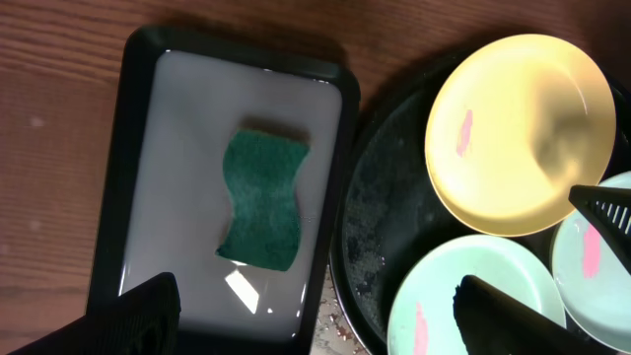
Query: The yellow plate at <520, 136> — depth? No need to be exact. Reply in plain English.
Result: Roughly 315 mm from the viewpoint.
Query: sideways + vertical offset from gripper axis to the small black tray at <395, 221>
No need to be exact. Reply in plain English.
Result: You'd move 77 mm to the right and 105 mm down.
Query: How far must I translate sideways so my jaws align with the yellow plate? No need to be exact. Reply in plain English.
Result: Just about 200 mm to the right.
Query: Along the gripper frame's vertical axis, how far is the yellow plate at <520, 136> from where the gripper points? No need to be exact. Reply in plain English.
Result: The gripper's vertical error to the yellow plate at <520, 136>, expressed in its own frame, is 30 mm down.
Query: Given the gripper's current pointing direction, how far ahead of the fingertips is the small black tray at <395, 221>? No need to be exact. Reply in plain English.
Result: That'd be 194 mm.
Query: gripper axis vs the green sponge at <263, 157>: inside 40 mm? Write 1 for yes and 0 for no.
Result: 0
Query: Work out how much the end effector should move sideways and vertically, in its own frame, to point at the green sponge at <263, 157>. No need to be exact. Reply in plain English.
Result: In gripper coordinates, pointing the fingers straight at the green sponge at <263, 157> calls for a shift of 45 mm to the left and 30 mm down.
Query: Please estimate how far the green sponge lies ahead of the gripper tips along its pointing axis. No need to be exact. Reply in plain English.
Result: 177 mm along the approach axis.
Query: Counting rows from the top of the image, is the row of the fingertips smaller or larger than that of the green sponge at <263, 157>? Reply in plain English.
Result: The row number is larger for the fingertips.
